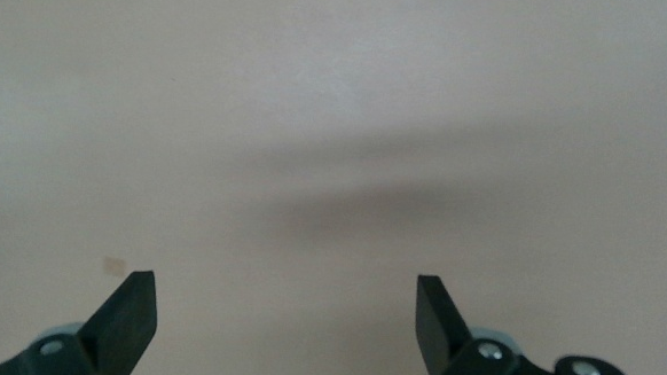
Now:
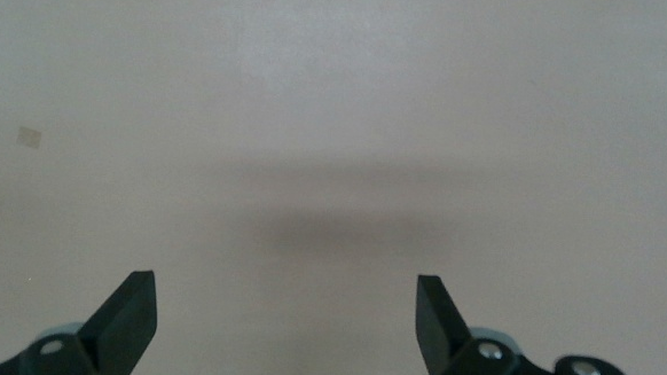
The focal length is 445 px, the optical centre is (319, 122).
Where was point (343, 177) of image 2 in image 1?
[436, 266]
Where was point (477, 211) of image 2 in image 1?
[585, 282]
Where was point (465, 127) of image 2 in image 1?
[558, 197]
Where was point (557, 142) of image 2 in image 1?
[662, 198]
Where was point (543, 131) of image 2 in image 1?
[644, 188]
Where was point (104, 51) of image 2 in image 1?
[177, 172]
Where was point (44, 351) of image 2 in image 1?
on the gripper
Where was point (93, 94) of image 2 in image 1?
[172, 217]
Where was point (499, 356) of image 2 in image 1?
on the gripper
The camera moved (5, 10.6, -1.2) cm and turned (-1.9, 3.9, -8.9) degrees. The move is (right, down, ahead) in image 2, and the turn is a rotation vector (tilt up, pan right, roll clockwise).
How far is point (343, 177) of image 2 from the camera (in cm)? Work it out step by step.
Same point in image 1: (436, 266)
Lens distortion: small
Corrected for the turn = (436, 266) rotated by (1.9, -3.9, 8.9) degrees = (381, 262)
Parallax in y = 262 − 177 = 85 px
Pixels from centre = 262 − 122 = 140 px
Depth = (focal length × move down − pixels from centre × move ahead) ÷ parallax = (445 × 10.6 − 140 × (-1.2)) ÷ 85 = (4717 − (-168)) ÷ 85 = 4885 ÷ 85 = 57.5 cm
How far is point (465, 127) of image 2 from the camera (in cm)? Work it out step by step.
Same point in image 1: (558, 197)
Lens distortion: small
Corrected for the turn = (558, 197) rotated by (1.9, -3.9, 8.9) degrees = (506, 212)
Parallax in y = 212 − 127 = 85 px
Pixels from centre = 212 − 122 = 90 px
Depth = (focal length × move down − pixels from centre × move ahead) ÷ parallax = (445 × 10.6 − 90 × (-1.2)) ÷ 85 = (4717 − (-108)) ÷ 85 = 4825 ÷ 85 = 56.8 cm
